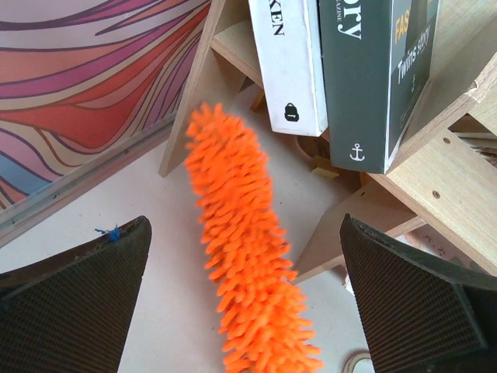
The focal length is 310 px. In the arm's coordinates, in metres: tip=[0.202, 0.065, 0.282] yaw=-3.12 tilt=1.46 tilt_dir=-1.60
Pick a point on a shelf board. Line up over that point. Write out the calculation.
Shelf board: pixel (234, 43)
Where the gripper would land: (155, 317)
Error right in the image ≈ -0.002 m
Error up in the image ≈ 0.179 m
Image right, in the arm's axes = (cos(yaw), sin(yaw)) = (cos(-3.12), sin(-3.12)) = (-1.000, -0.022)
Image up, in the arm's axes = (-sin(yaw), cos(yaw)) = (0.022, -1.000)
Move = error right · image right + error up · image up = -0.002 · (-1.000, -0.022) + 0.179 · (0.022, -1.000) = (0.006, -0.179) m
Target = tip + move = (0.202, 0.065) + (0.006, -0.179) = (0.208, -0.114) m
Distance to move = √(0.006² + (-0.179)²) = 0.179 m
Lined up before moving (within 0.02 m)? 0.179 ≥ 0.02, so no
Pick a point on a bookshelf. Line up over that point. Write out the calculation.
Bookshelf: pixel (439, 184)
Where the gripper would land: (155, 317)
Error right in the image ≈ 0.208 m
Error up in the image ≈ 0.090 m
Image right, in the arm's axes = (cos(yaw), sin(yaw)) = (cos(-3.12), sin(-3.12)) = (-1.000, -0.022)
Image up, in the arm's axes = (-sin(yaw), cos(yaw)) = (0.022, -1.000)
Move = error right · image right + error up · image up = 0.208 · (-1.000, -0.022) + 0.090 · (0.022, -1.000) = (-0.206, -0.095) m
Target = tip + move = (0.202, 0.065) + (-0.206, -0.095) = (-0.004, -0.030) m
Distance to move = √((-0.206)² + (-0.095)²) = 0.227 m
Lined up before moving (within 0.02 m)? 0.227 ≥ 0.02, so no
